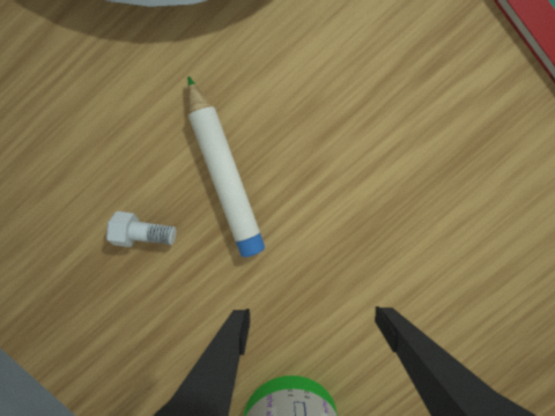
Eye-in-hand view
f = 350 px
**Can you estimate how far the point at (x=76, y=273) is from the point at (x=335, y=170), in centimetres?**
18 centimetres

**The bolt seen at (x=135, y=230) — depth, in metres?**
0.21 metres

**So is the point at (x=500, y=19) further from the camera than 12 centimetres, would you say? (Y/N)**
Y

